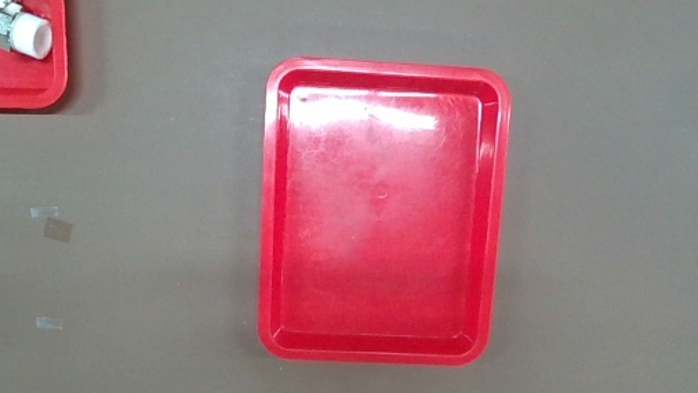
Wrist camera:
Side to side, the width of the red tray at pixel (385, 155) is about 0.261 m.
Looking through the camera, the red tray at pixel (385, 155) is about 0.606 m away.
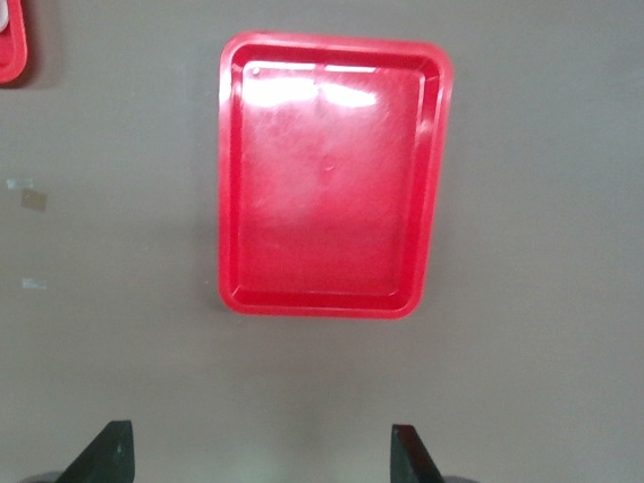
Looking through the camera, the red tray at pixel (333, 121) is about 0.533 m away.
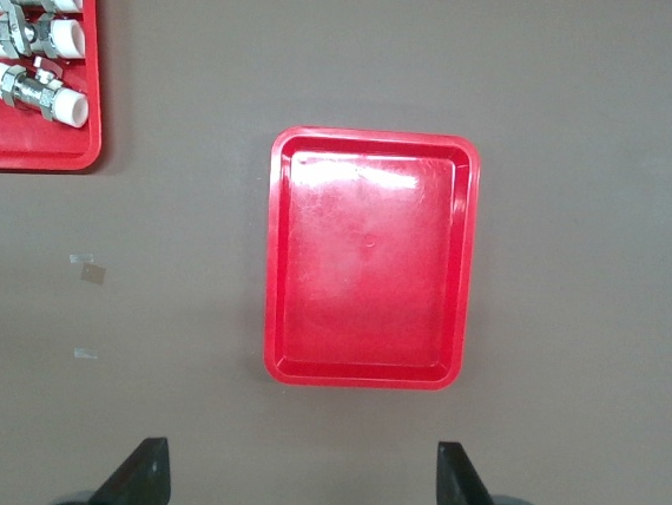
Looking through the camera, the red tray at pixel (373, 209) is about 0.607 m away.
